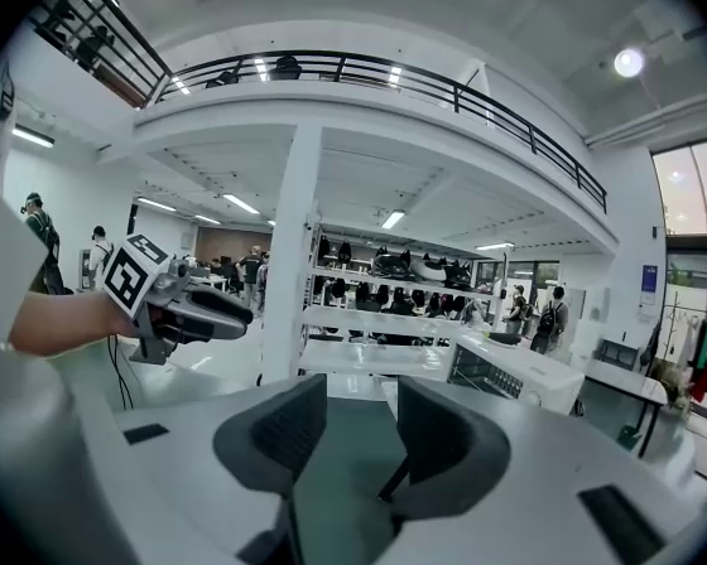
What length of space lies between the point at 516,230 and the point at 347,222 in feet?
10.910

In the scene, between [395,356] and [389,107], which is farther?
[395,356]

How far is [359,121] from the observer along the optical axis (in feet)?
4.322

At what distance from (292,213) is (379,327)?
3.890ft

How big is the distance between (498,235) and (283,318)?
418.1cm

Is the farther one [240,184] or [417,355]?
[240,184]

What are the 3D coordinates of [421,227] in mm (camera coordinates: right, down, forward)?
(1673, -1374, 4463)

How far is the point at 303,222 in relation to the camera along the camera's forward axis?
1.386 metres

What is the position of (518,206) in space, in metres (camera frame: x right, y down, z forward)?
(2.580, -1.218, 2.281)

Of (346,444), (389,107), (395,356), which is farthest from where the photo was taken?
(395,356)

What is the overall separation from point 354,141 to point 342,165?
86.3 cm

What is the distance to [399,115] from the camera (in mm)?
1325

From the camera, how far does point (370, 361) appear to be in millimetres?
1756

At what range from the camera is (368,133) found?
1335mm

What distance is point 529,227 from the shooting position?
2.445 meters

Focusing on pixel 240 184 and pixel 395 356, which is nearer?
pixel 395 356

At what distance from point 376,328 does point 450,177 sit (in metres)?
1.826

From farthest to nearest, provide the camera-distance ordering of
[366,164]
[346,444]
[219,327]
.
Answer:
[366,164] > [346,444] > [219,327]

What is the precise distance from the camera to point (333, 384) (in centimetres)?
194.2

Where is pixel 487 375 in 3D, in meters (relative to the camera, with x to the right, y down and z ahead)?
(0.584, 0.409, 0.671)

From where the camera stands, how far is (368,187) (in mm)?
2813

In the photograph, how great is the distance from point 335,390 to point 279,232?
63.21 inches

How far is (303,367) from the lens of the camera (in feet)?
5.090
